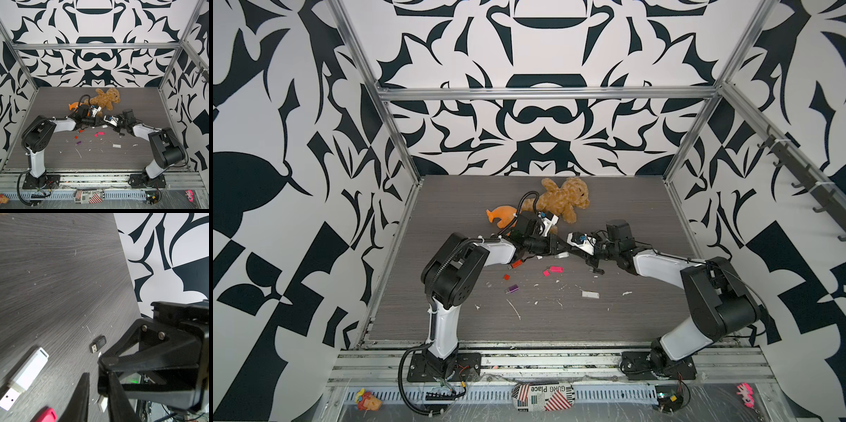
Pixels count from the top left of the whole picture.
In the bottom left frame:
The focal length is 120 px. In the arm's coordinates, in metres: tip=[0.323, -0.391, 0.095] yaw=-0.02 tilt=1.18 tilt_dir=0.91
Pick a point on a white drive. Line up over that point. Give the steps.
White drive: pixel (27, 375)
Where the gripper would land: (96, 379)
Offset right in the picture ≈ -0.021 m
Offset up in the picture ≈ 0.001 m
Picture right, in the arm's axes = (cos(yaw), sin(yaw)) = (cos(-0.02), sin(-0.02)) = (1.000, -0.020)
Picture up, in the arm's axes = (-sin(yaw), cos(yaw)) = (0.020, 1.000)
Move = offset right · picture right + offset up · picture up = -0.021 · (1.000, -0.020) + 0.001 · (0.020, 1.000) = (-0.021, 0.001) m
Target = tip + move = (0.323, -0.391) + (-0.021, 0.001) = (0.302, -0.390) m
Length of the move = √((-0.021)² + 0.001²) = 0.021 m
Lined up before the move (within 0.02 m)? 0.021 ≥ 0.02, so no
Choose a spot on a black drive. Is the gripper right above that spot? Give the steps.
Black drive: pixel (98, 344)
Where the gripper would land: (96, 379)
Offset right in the picture ≈ 0.107 m
Offset up in the picture ≈ 0.042 m
Picture right, in the arm's axes = (cos(yaw), sin(yaw)) = (cos(-0.02), sin(-0.02)) = (1.000, -0.020)
Picture up, in the arm's axes = (-sin(yaw), cos(yaw)) = (0.020, 1.000)
Move = offset right · picture right + offset up · picture up = 0.107 · (1.000, -0.020) + 0.042 · (0.020, 1.000) = (0.108, 0.040) m
Target = tip + move = (0.323, -0.391) + (0.108, 0.040) = (0.431, -0.351) m
Length of the move = √(0.108² + 0.040²) = 0.115 m
Lined up (within 0.02 m)? 0.115 ≥ 0.02, so no
